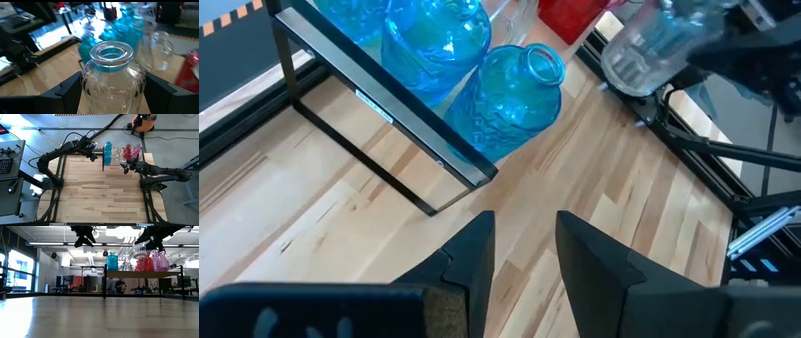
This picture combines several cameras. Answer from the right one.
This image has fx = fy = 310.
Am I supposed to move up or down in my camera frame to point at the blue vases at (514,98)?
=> The gripper should go up.
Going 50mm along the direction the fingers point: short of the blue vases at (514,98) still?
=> Yes
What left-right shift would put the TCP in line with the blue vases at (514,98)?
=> Should be 3mm to the left.
